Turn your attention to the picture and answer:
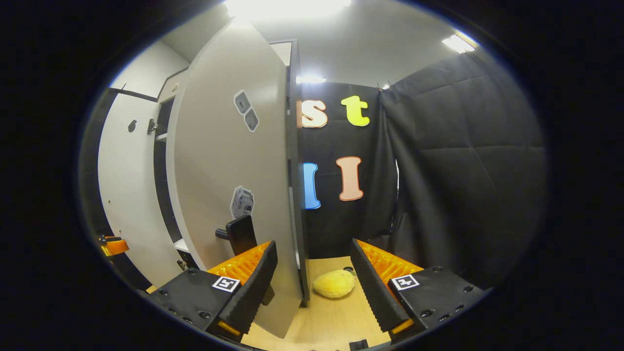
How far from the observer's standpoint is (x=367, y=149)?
3.167 feet

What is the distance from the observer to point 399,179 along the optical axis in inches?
34.82

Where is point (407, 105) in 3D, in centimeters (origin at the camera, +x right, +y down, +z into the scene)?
(58.5, -51.8, 71.8)

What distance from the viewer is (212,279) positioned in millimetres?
57

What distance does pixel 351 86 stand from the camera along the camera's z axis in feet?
3.128

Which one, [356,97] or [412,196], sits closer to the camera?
[412,196]

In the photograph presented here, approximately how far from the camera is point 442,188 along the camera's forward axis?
0.543m

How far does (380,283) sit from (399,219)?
995 mm

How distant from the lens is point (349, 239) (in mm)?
958

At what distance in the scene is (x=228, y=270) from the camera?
7.8 cm

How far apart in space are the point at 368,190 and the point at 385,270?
0.954 m

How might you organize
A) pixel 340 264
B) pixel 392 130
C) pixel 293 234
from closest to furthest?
pixel 293 234, pixel 340 264, pixel 392 130

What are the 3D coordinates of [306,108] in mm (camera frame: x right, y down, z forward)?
(-43, -512, 901)

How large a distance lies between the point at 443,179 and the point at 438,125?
0.297m

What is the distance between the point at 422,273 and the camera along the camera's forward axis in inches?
2.30

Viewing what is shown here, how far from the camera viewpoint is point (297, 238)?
0.325 meters

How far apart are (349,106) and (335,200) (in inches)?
29.00

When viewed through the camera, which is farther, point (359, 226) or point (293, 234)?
point (359, 226)

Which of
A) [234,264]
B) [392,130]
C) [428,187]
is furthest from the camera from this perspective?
[392,130]

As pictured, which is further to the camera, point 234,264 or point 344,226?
point 344,226

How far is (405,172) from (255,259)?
37.12 inches

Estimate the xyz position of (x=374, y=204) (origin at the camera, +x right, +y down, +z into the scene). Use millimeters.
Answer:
(414, 195, 966)
